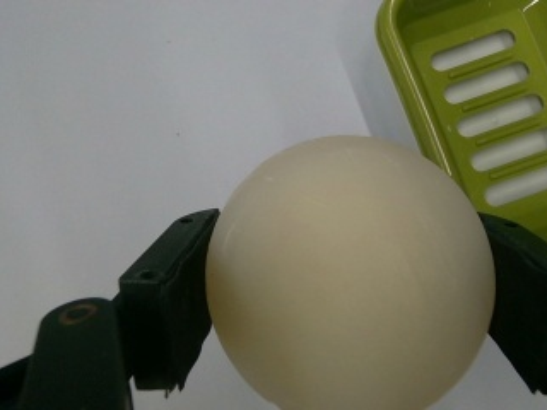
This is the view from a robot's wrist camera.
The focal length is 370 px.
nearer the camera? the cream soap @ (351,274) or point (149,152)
The cream soap @ (351,274).

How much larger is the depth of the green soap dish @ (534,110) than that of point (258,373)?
89 mm.

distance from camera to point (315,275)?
72 mm.

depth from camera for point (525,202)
163 mm.

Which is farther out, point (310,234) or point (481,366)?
Point (481,366).

